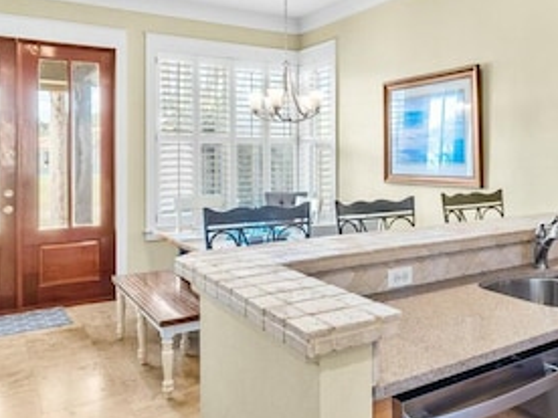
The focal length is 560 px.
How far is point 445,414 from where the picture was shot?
1.28 metres

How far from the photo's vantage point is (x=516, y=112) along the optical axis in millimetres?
3613

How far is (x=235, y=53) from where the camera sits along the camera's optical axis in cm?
601

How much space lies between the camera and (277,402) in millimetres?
1365

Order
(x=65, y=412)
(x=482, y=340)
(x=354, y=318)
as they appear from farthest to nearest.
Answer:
(x=65, y=412)
(x=482, y=340)
(x=354, y=318)

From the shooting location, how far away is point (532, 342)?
145 centimetres

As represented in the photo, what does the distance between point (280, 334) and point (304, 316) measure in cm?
6

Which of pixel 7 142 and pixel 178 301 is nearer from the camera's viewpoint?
pixel 178 301

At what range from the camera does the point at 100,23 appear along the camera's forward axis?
5.53m

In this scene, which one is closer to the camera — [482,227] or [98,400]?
[482,227]

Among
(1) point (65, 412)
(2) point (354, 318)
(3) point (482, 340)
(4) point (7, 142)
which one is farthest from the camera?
(4) point (7, 142)

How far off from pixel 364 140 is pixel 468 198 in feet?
6.22

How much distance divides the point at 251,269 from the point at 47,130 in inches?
170

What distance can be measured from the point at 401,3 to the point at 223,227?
2.61m

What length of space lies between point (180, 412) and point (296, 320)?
232 centimetres

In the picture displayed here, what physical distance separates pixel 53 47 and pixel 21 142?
880 mm

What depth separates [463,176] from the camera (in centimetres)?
409

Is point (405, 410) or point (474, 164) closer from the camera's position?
point (405, 410)

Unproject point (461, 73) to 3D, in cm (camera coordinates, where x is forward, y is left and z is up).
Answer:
(402, -139, 103)

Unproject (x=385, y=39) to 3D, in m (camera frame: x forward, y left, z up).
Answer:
(4.94, -0.98, 1.55)

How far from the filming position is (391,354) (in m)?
1.42

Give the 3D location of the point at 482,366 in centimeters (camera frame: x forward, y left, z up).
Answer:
(140, -52, -40)

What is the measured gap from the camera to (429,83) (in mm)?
4389
